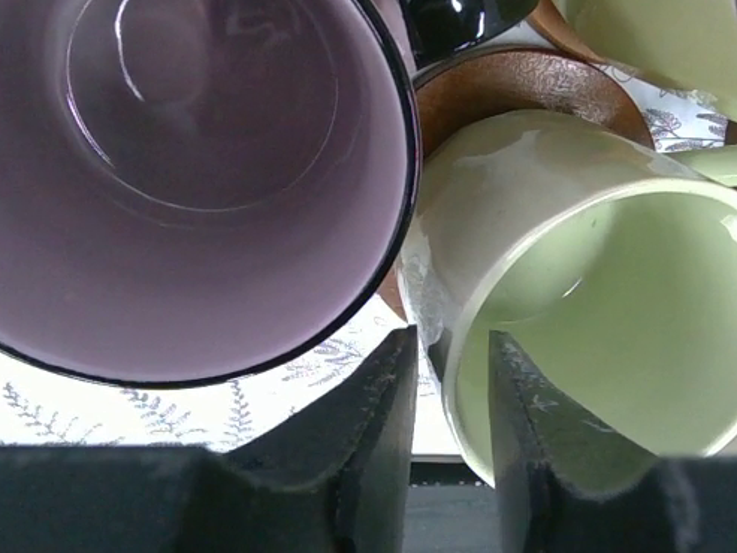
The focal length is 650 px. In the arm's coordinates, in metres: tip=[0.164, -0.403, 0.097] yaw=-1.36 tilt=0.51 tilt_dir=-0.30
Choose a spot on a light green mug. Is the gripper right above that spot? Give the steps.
Light green mug: pixel (580, 248)
Spot straight below the gripper: (449, 344)
Error right in the image ≈ 0.060 m
Error up in the image ≈ -0.007 m (measured in the arm's xy plane; from this camera angle, the point appears above the landing spot)
Image right, in the arm's axes = (cos(yaw), sin(yaw)) = (cos(-1.36), sin(-1.36)) = (0.209, -0.978)
Image up, in the arm's axes = (-sin(yaw), cos(yaw)) = (0.978, 0.209)
Move = error right * image right + error up * image up = 0.060 * (0.209, -0.978) + (-0.007) * (0.978, 0.209) = (0.006, -0.060) m
Goal = tip + move = (0.164, -0.403) + (0.006, -0.060) = (0.170, -0.463) m
Length of the move = sqrt(0.006^2 + (-0.060)^2) = 0.060 m
Lined up (within 0.02 m)? 0.060 >= 0.02, so no
